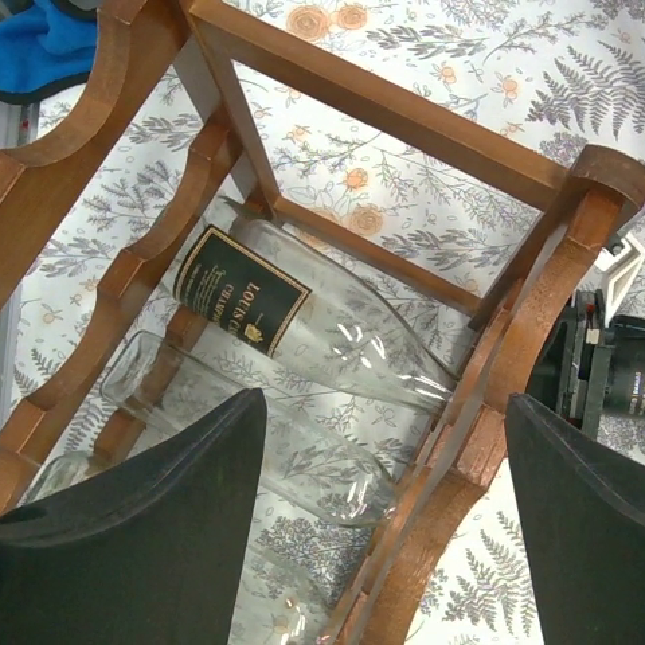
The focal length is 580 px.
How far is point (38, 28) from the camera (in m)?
0.489
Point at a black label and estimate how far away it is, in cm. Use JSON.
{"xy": [233, 288], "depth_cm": 35.5}
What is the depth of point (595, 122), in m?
0.519
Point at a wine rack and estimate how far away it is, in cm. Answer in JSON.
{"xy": [198, 34], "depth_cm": 25.8}
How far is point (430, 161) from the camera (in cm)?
50.7
